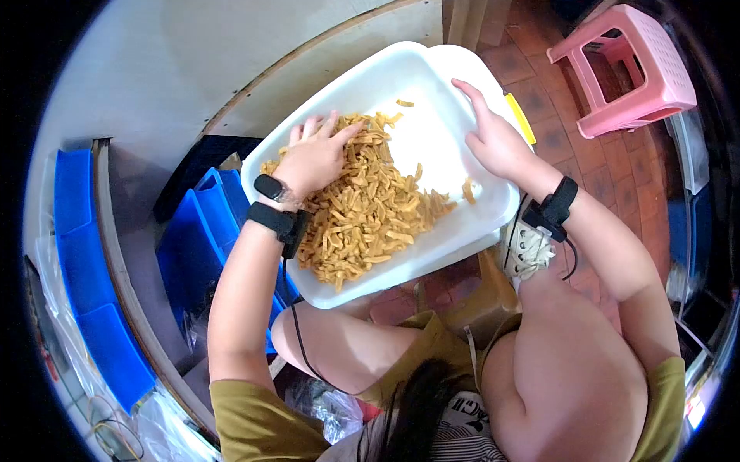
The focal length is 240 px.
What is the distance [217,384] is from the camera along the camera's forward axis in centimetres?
16.7

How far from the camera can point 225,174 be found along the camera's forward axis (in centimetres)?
49.2

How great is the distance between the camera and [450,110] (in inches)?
14.92

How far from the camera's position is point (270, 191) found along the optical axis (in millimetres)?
243

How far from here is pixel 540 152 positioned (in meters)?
0.596

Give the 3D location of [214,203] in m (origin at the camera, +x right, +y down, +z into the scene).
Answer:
(-0.367, -0.067, 0.471)

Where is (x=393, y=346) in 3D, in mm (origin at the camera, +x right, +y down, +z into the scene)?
(43, 221, 415)

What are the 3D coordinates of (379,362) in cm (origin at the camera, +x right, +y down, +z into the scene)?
(1.4, 23.8, 38.3)

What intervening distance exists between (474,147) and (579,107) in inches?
28.77

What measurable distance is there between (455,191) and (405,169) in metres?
0.104

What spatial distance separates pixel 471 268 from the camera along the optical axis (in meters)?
0.715

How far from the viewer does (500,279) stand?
19.43 inches

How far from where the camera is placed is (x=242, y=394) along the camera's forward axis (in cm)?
16.8

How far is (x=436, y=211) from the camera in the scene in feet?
1.390
